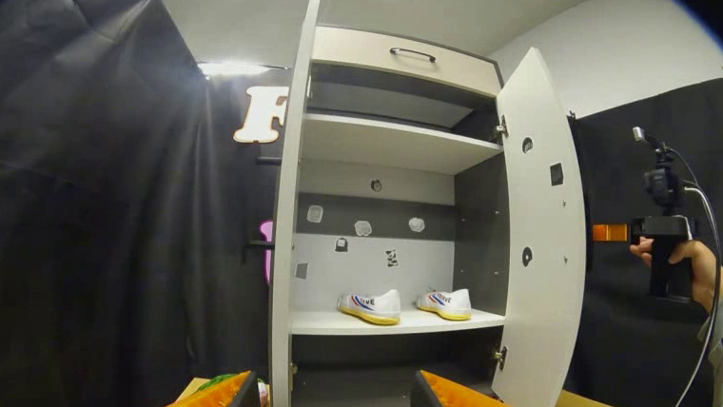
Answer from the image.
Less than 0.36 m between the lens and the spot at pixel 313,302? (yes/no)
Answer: no
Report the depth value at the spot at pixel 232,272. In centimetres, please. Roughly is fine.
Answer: 92 cm
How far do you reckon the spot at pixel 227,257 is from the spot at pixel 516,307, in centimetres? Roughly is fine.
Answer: 86 cm
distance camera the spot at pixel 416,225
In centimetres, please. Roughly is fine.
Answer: 83 cm
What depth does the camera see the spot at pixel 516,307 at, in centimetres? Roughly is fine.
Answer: 51 cm
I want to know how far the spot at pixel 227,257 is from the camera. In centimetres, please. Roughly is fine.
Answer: 93 cm
